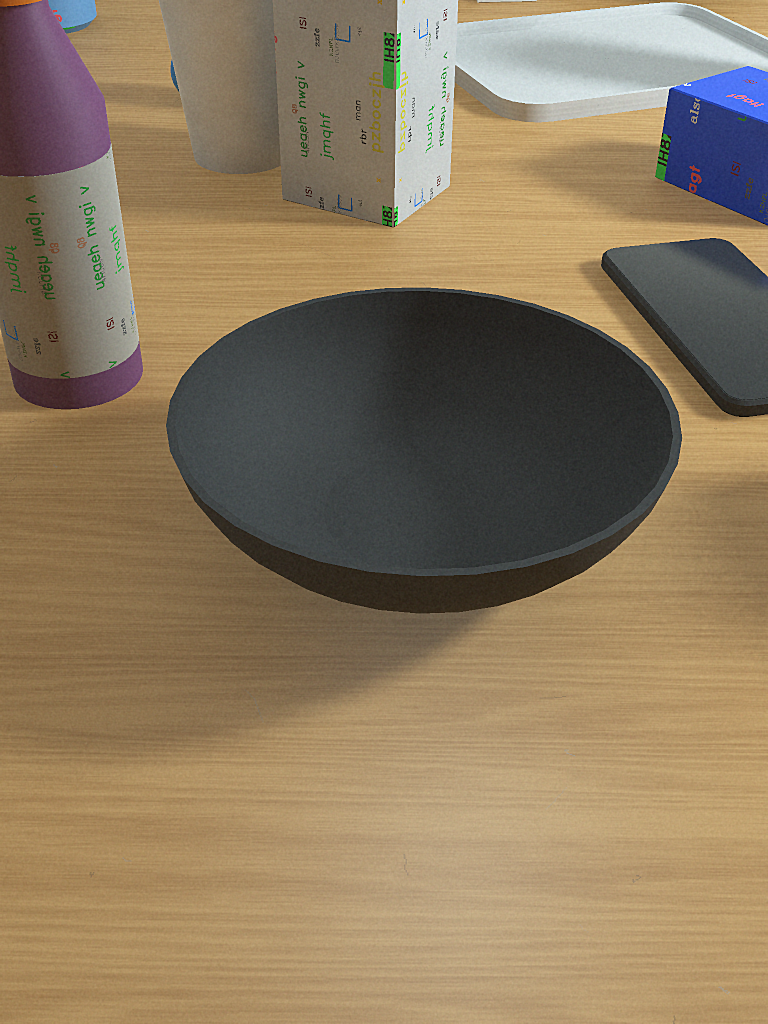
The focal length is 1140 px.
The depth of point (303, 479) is 428 mm.
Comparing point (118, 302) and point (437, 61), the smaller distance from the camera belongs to point (118, 302).
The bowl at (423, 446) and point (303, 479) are 51 mm apart.
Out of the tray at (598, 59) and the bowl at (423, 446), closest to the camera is the bowl.
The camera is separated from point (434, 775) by 327 mm.
